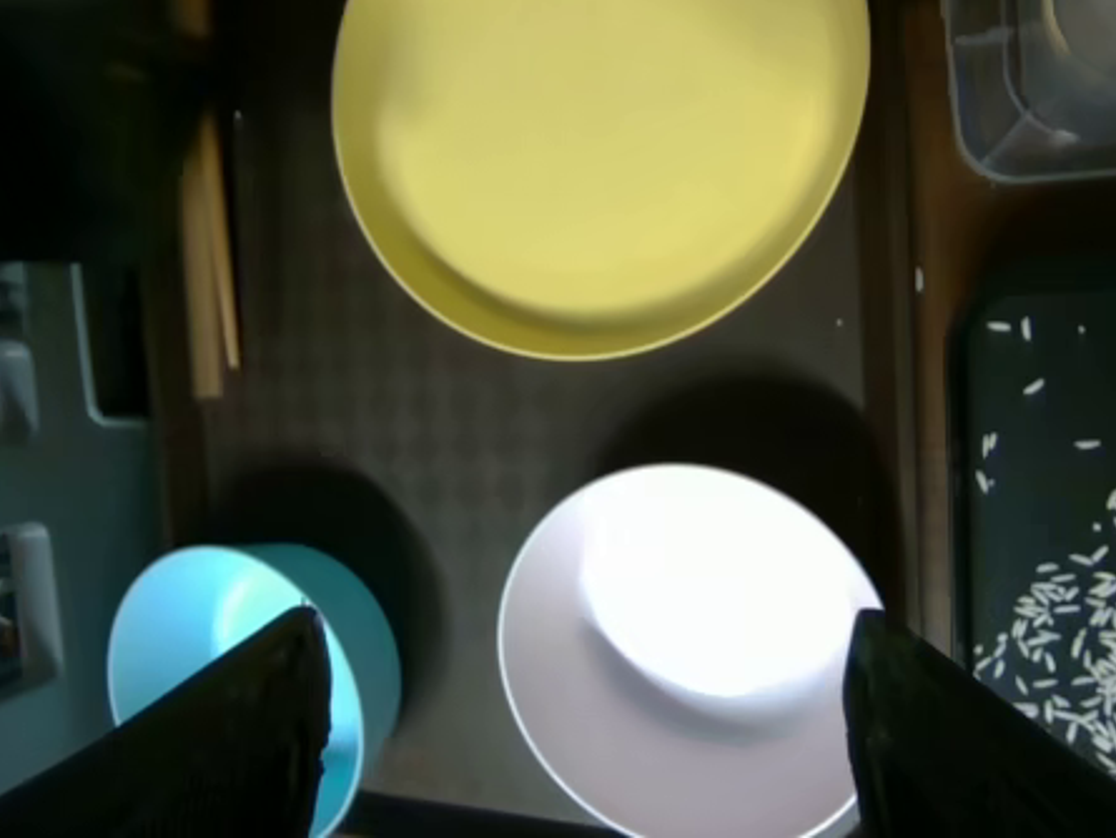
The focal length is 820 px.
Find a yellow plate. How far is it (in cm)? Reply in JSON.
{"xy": [603, 84], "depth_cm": 28.1}
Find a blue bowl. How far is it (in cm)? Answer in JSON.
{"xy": [214, 590], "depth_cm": 33.6}
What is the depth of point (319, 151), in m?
0.323
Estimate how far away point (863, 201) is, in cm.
25.8
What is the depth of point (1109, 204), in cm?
23.6
